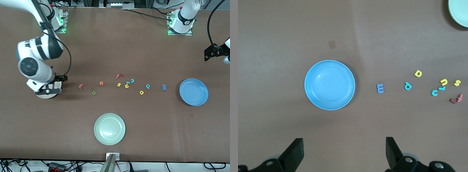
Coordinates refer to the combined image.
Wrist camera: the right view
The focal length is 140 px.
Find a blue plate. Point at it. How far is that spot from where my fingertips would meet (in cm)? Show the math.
Where the fingertips would meet: pixel (345, 140), depth ≈ 16.4 cm
Blue plate: pixel (330, 84), depth ≈ 56.1 cm
Ahead = object depth - fingertip depth = 56.1 - 16.4 = 39.7 cm
Right of the fingertips ≈ -8.4 cm
Down from the fingertips ≈ -7.4 cm
Total distance = √(ahead² + right² + down²) = √(39.7² + (-8.4)² + (-7.4)²) = 41.2 cm
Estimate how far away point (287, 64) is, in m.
0.552
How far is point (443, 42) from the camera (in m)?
0.543
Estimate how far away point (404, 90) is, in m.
0.569
